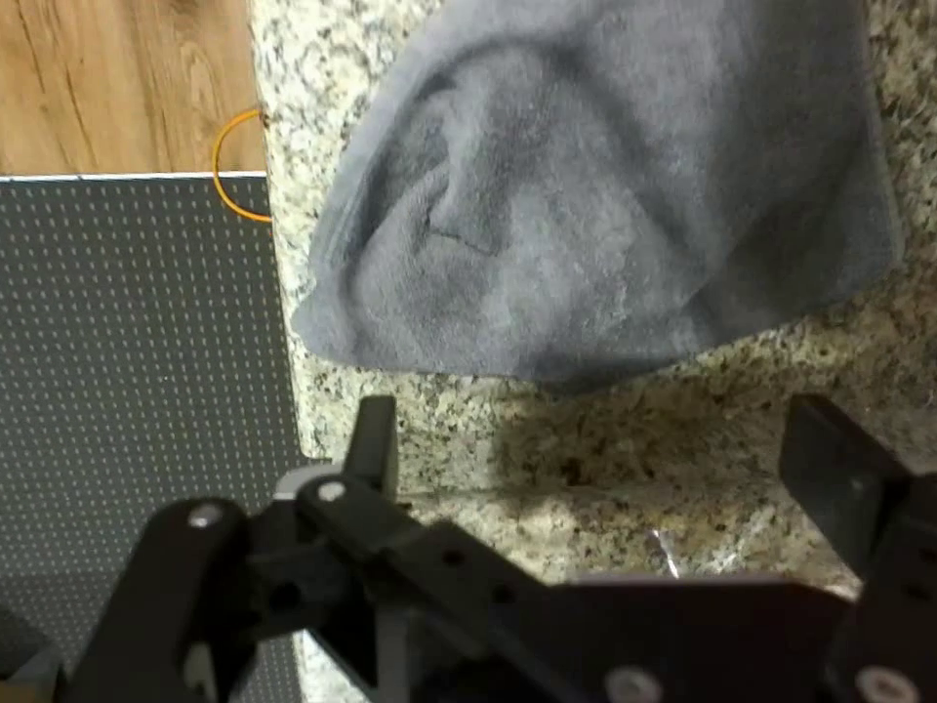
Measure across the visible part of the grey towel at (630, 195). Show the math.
Physical size ≈ 36.3 cm
Edge pixels: (329, 195), (891, 195)
Size in the image = 891 − 329 = 562 px
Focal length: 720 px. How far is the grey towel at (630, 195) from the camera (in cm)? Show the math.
Depth = focal length × physical size / size in the image = 720 × 36.3 / 562 = 46.5 cm
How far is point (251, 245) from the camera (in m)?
1.328
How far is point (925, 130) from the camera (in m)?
0.475
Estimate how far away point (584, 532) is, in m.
0.455
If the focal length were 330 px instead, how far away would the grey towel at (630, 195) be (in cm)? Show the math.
Depth = focal length × physical size / size in the image = 330 × 36.3 / 562 = 21.3 cm
